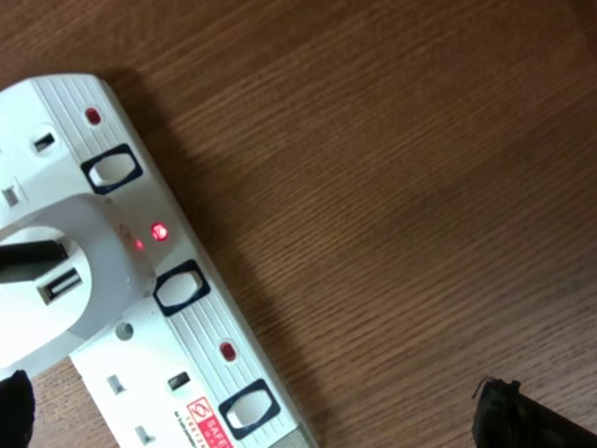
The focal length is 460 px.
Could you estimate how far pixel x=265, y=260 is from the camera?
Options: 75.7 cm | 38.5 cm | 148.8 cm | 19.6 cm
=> 19.6 cm
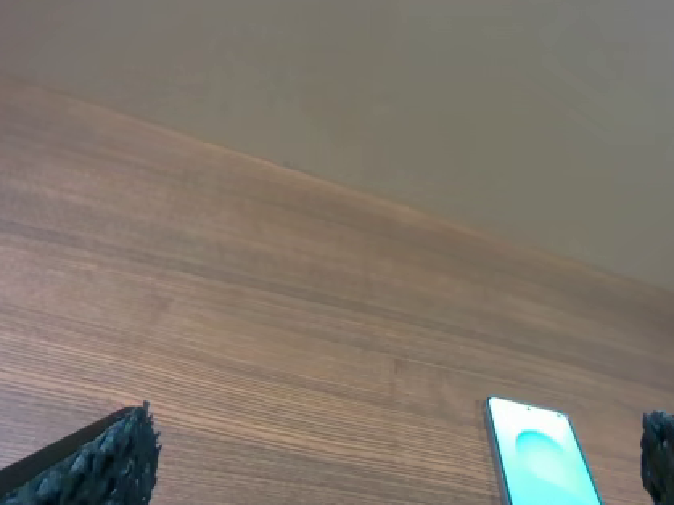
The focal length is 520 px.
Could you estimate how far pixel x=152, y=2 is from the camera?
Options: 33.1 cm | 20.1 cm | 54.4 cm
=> 54.4 cm
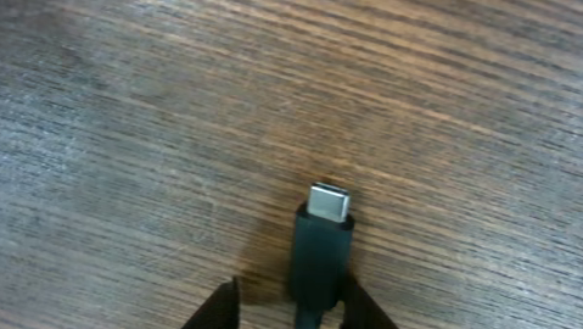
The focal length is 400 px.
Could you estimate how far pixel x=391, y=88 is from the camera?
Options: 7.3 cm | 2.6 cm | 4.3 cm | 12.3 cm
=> 7.3 cm
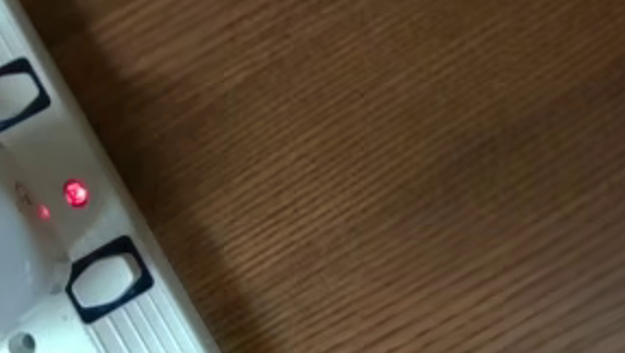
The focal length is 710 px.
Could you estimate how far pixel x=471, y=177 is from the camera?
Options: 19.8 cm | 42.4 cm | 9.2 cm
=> 19.8 cm
